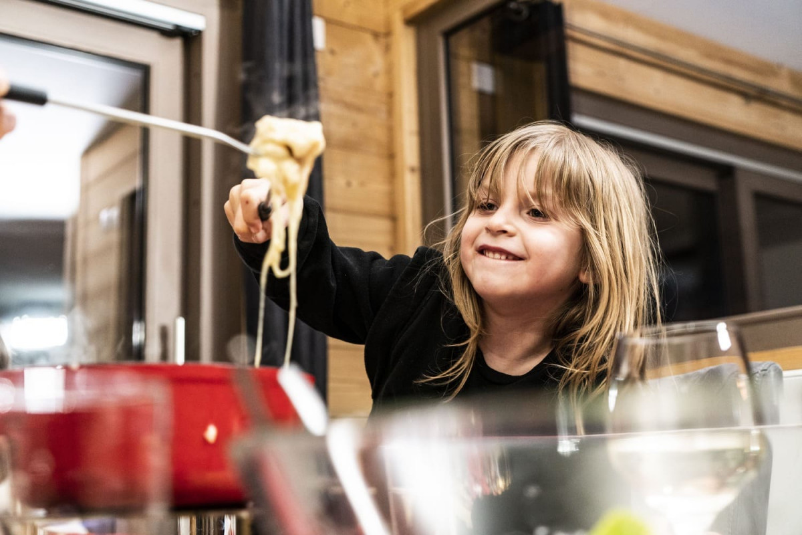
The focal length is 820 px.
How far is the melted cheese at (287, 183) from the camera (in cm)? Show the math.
Edges: (295, 120), (254, 366)
Physical size ≈ 18.7 cm
Size in the image = sqrt((295 - 254)^2 + (366 - 120)^2) = 249 px
Depth = focal length * physical size / size in the image = 820 * 18.7 / 249 = 61.6 cm
